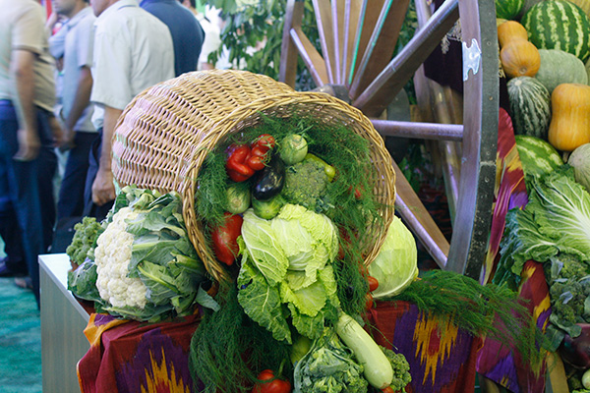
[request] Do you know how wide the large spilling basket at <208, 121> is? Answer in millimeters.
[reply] Approximately 448 mm.
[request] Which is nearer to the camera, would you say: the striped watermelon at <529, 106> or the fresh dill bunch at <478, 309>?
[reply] It's the fresh dill bunch.
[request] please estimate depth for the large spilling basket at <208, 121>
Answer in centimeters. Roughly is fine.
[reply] 170 cm or so.
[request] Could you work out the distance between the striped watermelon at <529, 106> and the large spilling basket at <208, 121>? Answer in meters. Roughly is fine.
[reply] Around 1.08 m, point to point.
